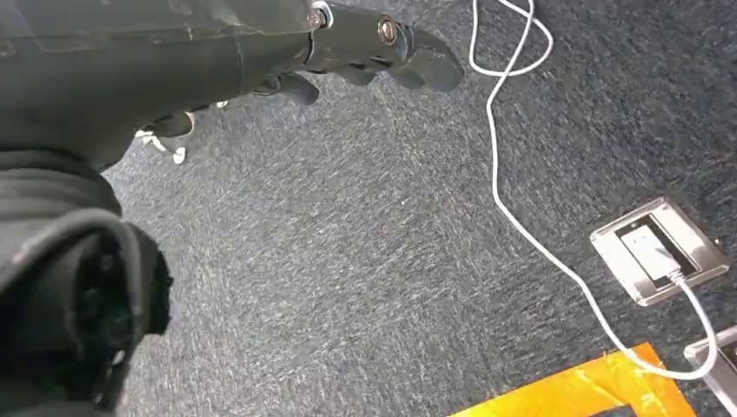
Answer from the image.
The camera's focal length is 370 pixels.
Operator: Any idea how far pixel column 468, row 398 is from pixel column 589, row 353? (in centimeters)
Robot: 18.0 cm
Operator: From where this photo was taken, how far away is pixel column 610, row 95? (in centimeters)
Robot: 54.0 cm
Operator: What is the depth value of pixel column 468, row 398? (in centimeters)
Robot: 54.5 cm
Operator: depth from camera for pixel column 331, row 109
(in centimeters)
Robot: 82.2 cm
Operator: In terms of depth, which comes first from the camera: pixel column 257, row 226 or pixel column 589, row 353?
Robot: pixel column 589, row 353
